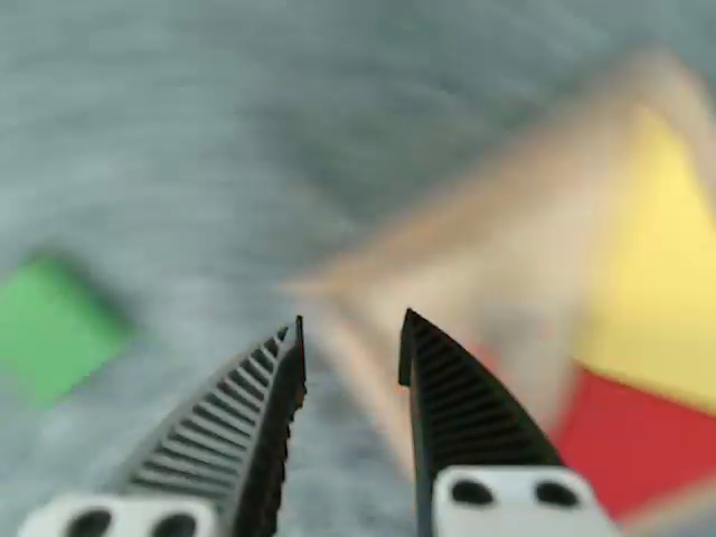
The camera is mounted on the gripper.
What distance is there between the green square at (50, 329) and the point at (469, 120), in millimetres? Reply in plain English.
They're about 136 mm apart.
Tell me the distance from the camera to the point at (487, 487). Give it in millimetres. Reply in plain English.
The point at (487, 487) sits about 74 mm away.
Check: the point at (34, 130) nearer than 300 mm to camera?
yes
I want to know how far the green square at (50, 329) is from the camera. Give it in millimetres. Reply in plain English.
149 mm, roughly.
